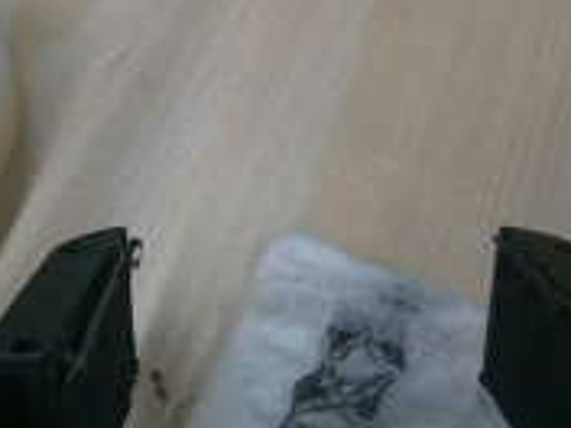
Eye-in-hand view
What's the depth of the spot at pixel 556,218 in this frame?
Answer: 12.8 centimetres
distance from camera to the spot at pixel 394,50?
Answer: 14.1 centimetres
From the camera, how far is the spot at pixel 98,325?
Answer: 7.8 centimetres
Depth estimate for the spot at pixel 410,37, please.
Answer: 14.2 centimetres
